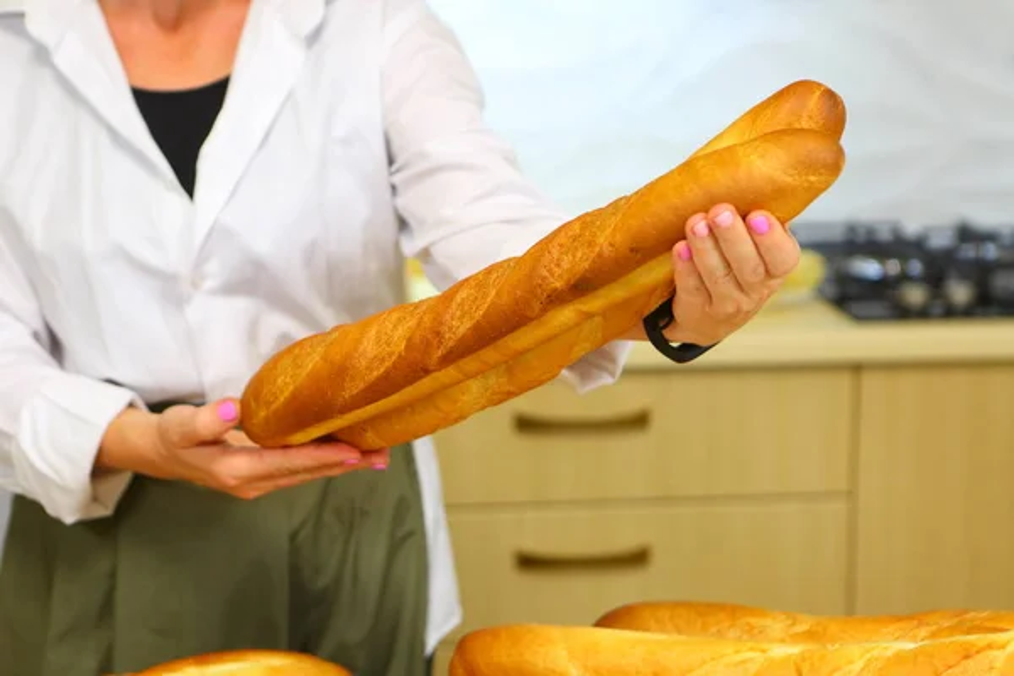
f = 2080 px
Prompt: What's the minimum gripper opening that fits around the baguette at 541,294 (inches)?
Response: 2.8 inches.

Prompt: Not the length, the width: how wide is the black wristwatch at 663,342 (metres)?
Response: 0.023 metres.

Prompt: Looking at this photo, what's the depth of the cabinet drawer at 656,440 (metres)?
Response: 2.509 metres.

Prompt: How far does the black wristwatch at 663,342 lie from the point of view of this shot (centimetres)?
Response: 134.6 centimetres.

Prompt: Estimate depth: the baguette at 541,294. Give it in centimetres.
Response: 123.4 centimetres.

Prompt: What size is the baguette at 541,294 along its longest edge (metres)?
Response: 0.402 metres.

